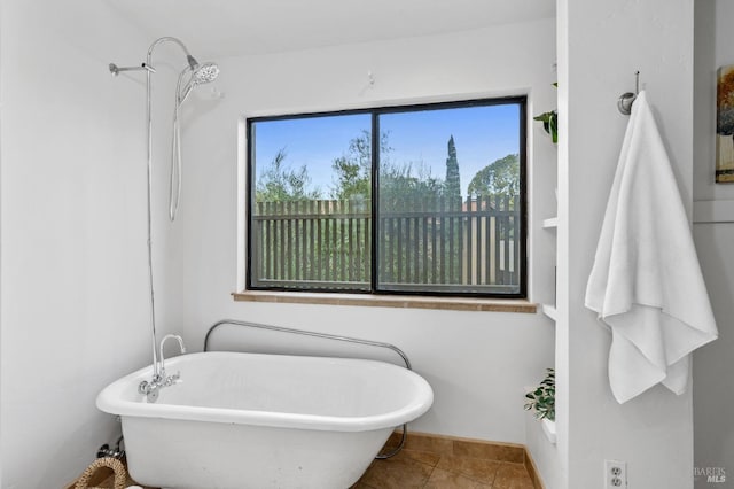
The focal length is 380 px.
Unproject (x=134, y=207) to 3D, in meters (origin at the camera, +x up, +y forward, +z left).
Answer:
(0.21, 2.18, 1.34)

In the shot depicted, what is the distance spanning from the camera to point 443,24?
215cm

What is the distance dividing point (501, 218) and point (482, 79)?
82cm

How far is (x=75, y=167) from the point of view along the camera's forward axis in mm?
1819

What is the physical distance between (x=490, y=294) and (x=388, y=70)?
1.50 meters

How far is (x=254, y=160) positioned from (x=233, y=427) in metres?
1.80

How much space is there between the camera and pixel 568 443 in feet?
4.73

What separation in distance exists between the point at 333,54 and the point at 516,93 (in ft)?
3.77

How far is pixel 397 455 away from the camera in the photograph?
218 cm

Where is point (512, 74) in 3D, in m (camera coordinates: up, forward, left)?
(0.96, 2.15, -0.82)

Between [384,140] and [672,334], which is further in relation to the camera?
[384,140]

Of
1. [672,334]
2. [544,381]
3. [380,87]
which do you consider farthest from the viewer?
[380,87]

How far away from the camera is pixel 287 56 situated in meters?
2.47

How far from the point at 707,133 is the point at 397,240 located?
5.12 feet

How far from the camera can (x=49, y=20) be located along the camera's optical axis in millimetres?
1695

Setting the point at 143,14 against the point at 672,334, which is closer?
the point at 672,334

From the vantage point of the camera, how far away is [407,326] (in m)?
2.27

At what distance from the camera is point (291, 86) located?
97.1 inches

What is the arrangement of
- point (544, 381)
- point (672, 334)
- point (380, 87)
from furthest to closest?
point (380, 87) → point (544, 381) → point (672, 334)

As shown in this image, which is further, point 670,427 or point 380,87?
point 380,87

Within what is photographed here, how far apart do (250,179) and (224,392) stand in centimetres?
142

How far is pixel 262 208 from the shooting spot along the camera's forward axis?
2713mm

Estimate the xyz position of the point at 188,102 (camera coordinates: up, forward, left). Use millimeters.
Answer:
(976, 2611, 1228)
